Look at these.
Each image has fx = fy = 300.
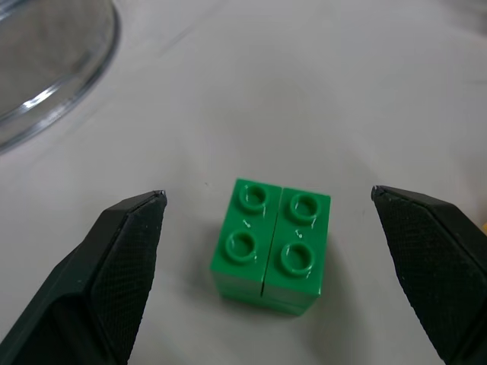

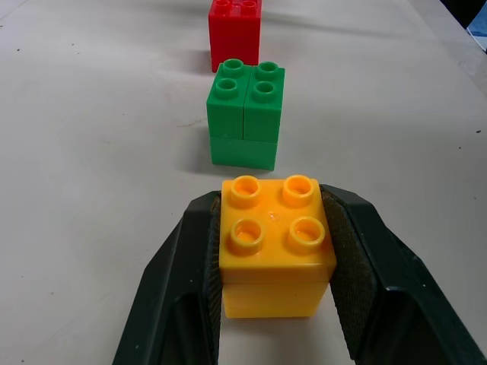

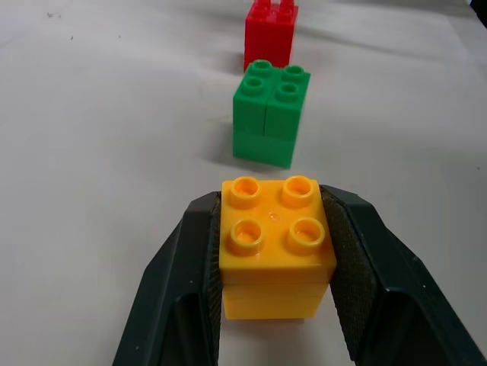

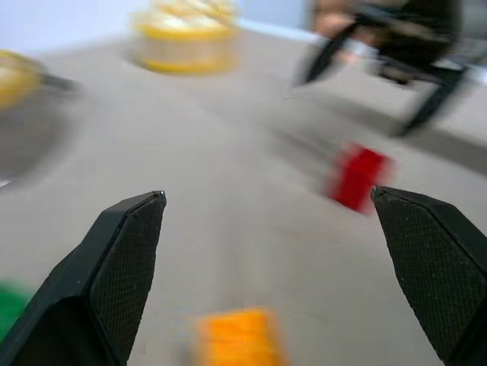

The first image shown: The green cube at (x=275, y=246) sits ten centimetres from the camera.
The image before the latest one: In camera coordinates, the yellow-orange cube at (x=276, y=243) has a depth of eight centimetres.
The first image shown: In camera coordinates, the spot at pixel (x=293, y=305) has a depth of ten centimetres.
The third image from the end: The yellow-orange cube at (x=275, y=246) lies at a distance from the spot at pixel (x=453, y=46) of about twenty-five centimetres.
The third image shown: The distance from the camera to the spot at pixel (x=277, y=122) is fourteen centimetres.
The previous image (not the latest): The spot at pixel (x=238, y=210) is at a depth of nine centimetres.
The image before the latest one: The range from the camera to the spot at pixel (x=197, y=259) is seven centimetres.
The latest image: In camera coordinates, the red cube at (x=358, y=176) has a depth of twenty-two centimetres.
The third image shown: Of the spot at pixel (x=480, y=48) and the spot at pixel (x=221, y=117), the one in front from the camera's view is the spot at pixel (x=221, y=117).
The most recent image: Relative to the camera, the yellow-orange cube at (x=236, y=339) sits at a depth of thirteen centimetres.
